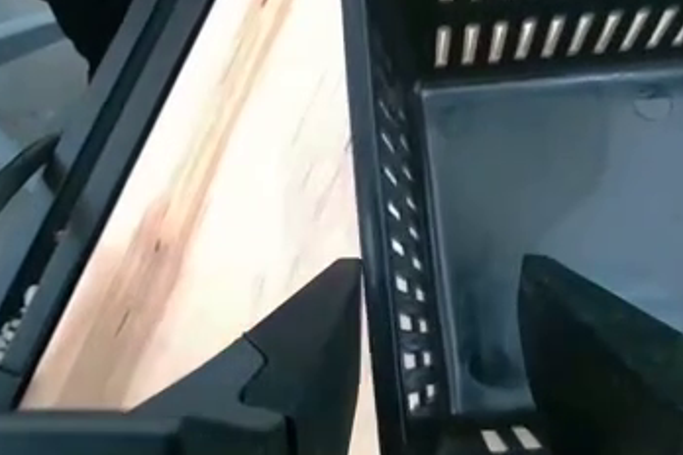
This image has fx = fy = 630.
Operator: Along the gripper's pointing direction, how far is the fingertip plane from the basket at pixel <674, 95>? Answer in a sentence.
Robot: Along the tool axis, the basket at pixel <674, 95> sits beyond the tool tip by 8.4 centimeters.
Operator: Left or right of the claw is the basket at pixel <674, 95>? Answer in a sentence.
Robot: From the hand's current position, the basket at pixel <674, 95> is to the right.
